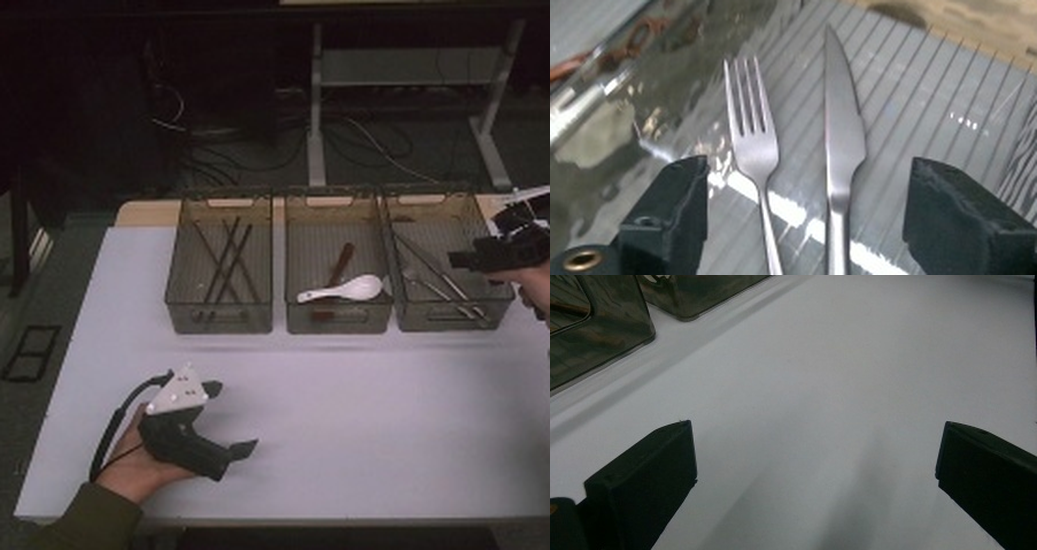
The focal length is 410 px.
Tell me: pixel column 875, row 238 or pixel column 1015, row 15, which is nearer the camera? pixel column 875, row 238
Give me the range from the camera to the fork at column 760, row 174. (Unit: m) 0.210 metres
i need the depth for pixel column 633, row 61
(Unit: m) 0.172 metres
